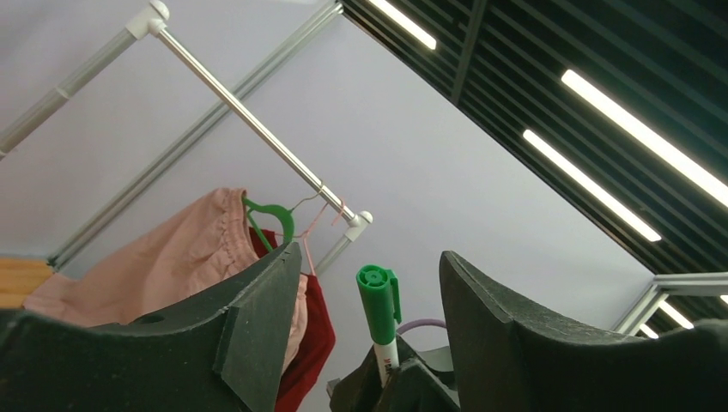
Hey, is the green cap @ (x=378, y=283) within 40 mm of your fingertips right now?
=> yes
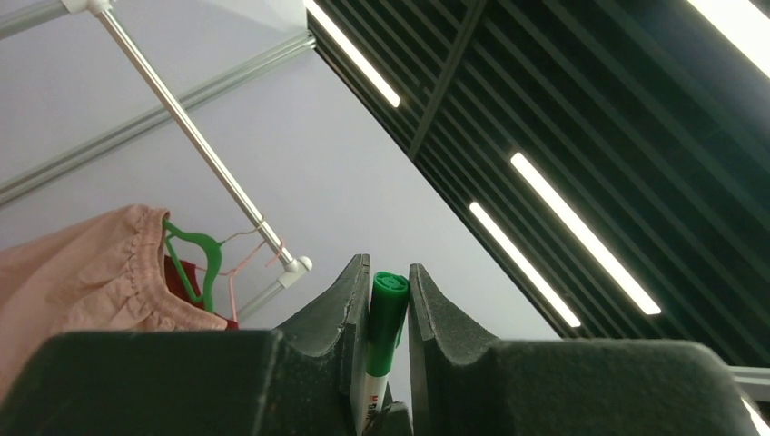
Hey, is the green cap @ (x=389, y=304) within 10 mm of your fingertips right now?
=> no
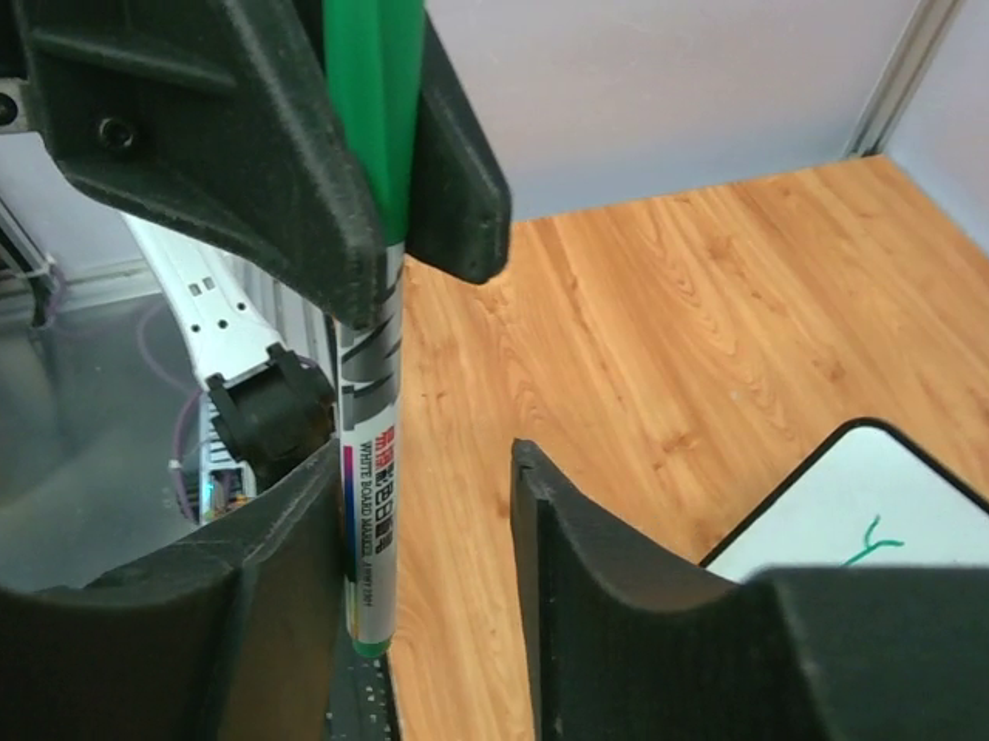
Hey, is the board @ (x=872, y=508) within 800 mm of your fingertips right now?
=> yes
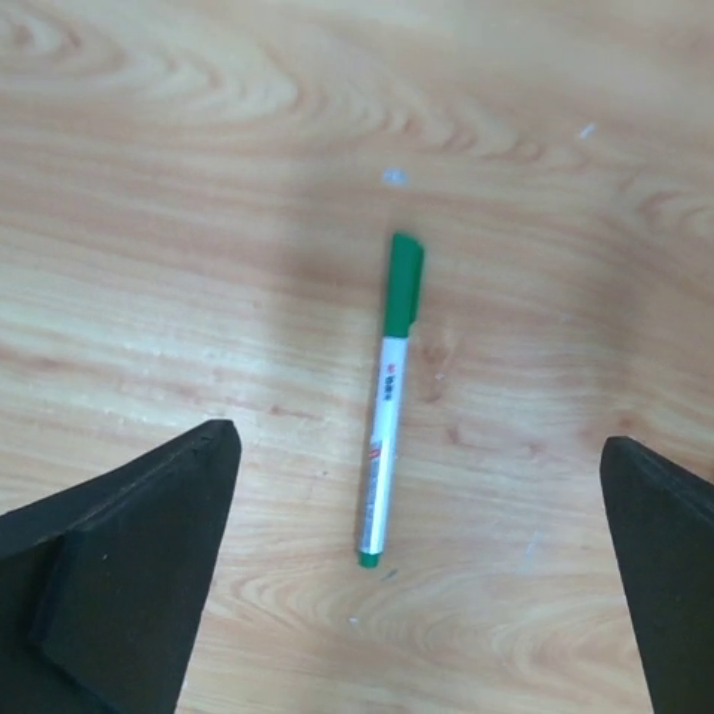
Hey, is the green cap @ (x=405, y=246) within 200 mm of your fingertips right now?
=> yes
